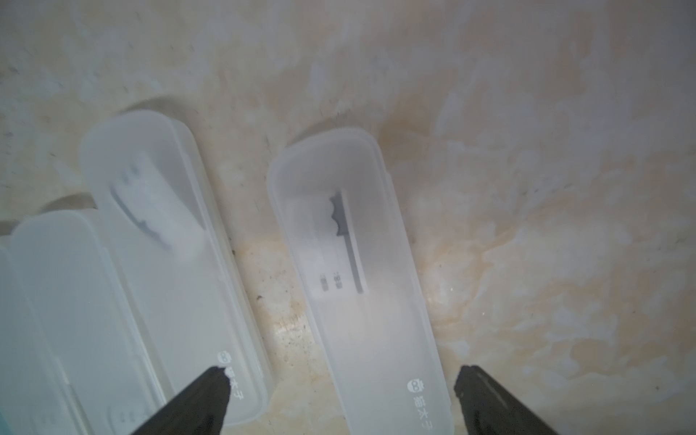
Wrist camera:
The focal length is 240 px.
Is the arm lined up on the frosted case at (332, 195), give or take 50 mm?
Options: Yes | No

Yes

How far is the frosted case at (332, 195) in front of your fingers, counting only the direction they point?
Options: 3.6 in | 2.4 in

3.6 in

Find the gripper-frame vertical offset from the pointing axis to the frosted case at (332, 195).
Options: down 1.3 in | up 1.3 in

up 1.3 in

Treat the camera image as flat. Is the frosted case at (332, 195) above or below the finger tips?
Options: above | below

above

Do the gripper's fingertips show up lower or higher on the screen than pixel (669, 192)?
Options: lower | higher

lower

